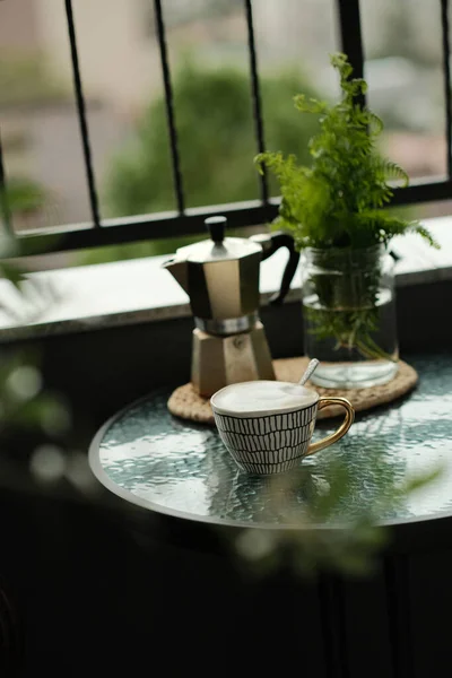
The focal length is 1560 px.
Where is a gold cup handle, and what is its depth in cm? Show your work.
Location: (339, 429)
Edges: (314, 453), (346, 399)
Apparent span = √((346 - 314)² + (453 - 399)²) = 63 px
Physical span ≈ 6.4 cm
Depth = focal length × physical span / apparent span = 1560 × 6.4 / 63 = 158.5 cm
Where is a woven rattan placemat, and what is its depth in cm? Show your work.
Location: (293, 374)
Edges: (168, 401), (415, 383)
Apparent span = √((415 - 168)² + (401 - 383)²) = 248 px
Physical span ≈ 28.1 cm
Depth = focal length × physical span / apparent span = 1560 × 28.1 / 248 = 176.8 cm
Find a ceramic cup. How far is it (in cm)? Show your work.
Location: (272, 426)
Edges: (217, 426), (350, 425)
Apparent span = √((350 - 217)² + (426 - 425)²) = 133 px
Physical span ≈ 13.3 cm
Depth = focal length × physical span / apparent span = 1560 × 13.3 / 133 = 156.0 cm
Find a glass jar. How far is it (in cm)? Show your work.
Location: (349, 315)
Edges: (344, 248), (356, 388)
Apparent span = √((356 - 344)² + (388 - 248)²) = 141 px
Physical span ≈ 15.9 cm
Depth = focal length × physical span / apparent span = 1560 × 15.9 / 141 = 175.9 cm
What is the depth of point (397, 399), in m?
1.76
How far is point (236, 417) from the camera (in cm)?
154.6
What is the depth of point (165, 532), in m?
1.53
